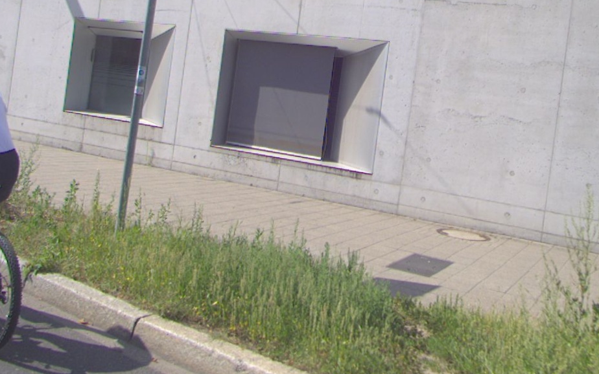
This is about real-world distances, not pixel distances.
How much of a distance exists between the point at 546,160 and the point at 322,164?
3.74 metres

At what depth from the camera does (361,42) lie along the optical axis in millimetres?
10447

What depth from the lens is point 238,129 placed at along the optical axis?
12.0m

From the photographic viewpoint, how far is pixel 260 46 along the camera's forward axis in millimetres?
11687

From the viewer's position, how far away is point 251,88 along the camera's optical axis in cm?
1183

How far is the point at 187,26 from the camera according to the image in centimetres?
1219

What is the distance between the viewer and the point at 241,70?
39.1 feet

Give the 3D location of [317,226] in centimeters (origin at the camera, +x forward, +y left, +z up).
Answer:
(861, -25, -50)

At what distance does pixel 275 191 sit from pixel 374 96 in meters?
2.41

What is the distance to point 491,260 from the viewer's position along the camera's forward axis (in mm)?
7647

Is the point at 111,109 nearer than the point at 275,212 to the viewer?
No

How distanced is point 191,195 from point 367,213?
274 centimetres

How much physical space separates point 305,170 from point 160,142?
325cm

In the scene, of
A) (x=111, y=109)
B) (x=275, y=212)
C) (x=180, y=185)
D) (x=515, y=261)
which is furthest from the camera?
(x=111, y=109)

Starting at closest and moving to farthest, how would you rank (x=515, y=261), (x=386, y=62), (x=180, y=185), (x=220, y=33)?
(x=515, y=261) < (x=386, y=62) < (x=180, y=185) < (x=220, y=33)

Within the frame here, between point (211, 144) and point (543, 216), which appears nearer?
point (543, 216)

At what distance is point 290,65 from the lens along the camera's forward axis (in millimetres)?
11399

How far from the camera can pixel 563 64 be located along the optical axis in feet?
28.9

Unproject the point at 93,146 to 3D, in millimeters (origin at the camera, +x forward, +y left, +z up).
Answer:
(13461, 4186, 823)

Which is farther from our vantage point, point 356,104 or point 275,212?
point 356,104

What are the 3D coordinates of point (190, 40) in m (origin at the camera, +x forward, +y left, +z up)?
(12.18, 2.07, 2.70)

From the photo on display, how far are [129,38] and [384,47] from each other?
6.02 meters

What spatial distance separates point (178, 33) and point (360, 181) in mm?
4638
